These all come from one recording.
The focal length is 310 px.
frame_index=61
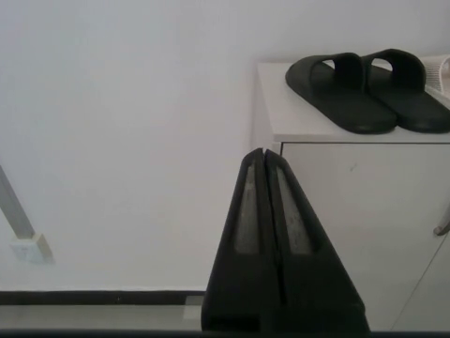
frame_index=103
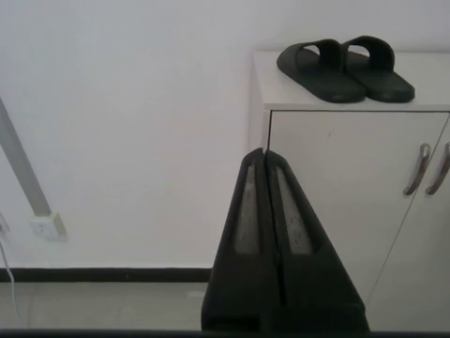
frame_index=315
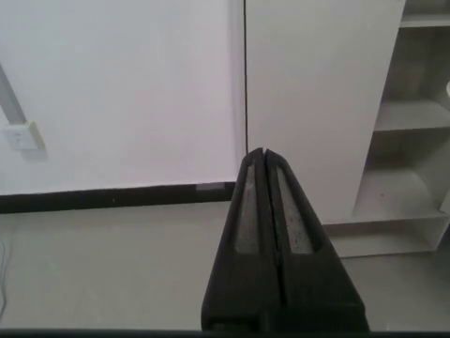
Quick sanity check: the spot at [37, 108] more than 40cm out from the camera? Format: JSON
{"estimate": true}

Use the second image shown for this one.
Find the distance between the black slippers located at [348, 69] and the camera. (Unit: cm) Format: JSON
{"estimate_cm": 39.3}

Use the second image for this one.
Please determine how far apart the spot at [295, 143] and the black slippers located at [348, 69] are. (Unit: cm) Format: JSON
{"estimate_cm": 13.3}

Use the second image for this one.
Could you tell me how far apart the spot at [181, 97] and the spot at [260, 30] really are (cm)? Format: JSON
{"estimate_cm": 18.3}

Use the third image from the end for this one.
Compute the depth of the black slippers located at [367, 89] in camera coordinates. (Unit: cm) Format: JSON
{"estimate_cm": 32.8}

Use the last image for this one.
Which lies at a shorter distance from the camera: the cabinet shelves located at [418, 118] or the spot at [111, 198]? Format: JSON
{"estimate": "cabinet shelves located at [418, 118]"}

